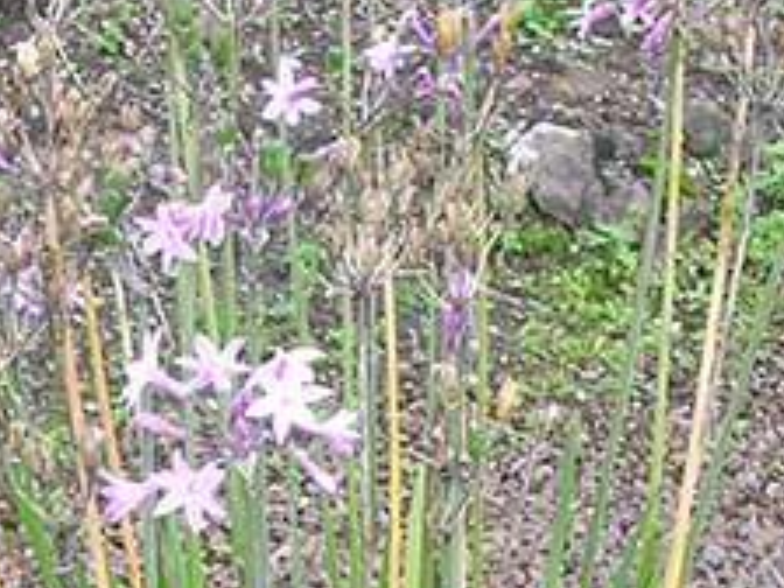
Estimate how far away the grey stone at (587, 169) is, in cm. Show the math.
Edge pixels: (520, 182), (646, 183)
True size ≈ 24.6 cm
Size in pixels = √((646 - 520)² + (183 - 182)²) = 126 px
Focal length ≈ 2250 px
Distance from the camera = focal length · true size / size in pixels = 2250 · 24.6 / 126 = 439.3 cm
